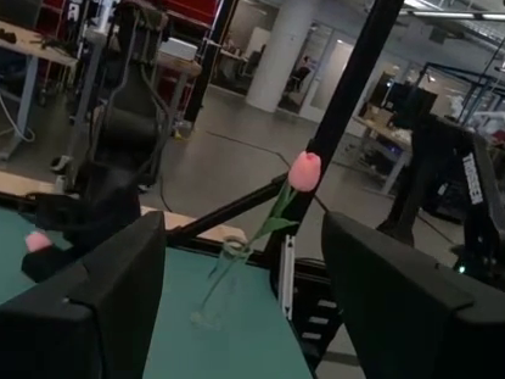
Current distance from fingertips to the tulip at pixel (x=306, y=167)?
1: 29in 2: 14in
2: 14in
